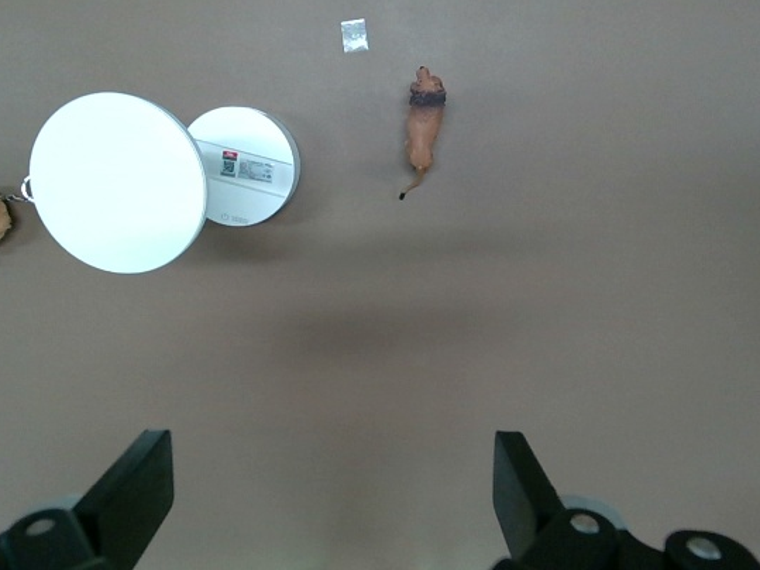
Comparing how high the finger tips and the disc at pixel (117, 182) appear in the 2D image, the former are lower.
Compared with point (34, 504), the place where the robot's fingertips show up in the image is higher.
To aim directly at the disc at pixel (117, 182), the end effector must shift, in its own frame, up.
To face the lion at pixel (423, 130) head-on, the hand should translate 5.9 centimetres to the right and 13.0 centimetres up.
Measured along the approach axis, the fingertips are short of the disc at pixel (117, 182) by 19.1 centimetres.
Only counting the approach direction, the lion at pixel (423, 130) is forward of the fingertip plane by 35.2 centimetres.
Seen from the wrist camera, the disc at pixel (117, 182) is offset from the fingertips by 15.1 centimetres to the left.
